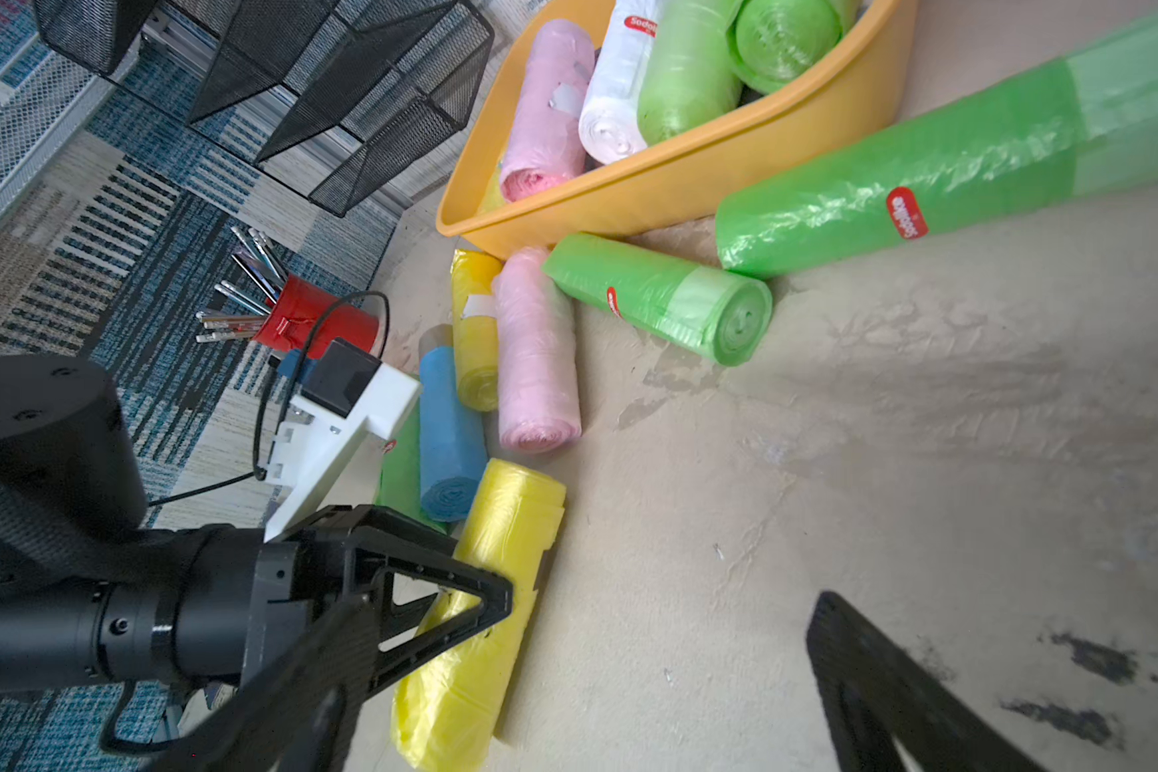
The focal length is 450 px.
In the camera's image, would moving the yellow roll at <473, 268> straight to the left head it toward the green roll at <704, 308>?
Answer: No.
If the photo is rotated 180 degrees, on which side of the green roll at <704, 308> does the yellow roll at <473, 268> appear, right or left?
Answer: Right.
If the camera were focused on the green roll at <704, 308>, would switching to the yellow roll at <473, 268> mean focusing nearer?
Answer: No.
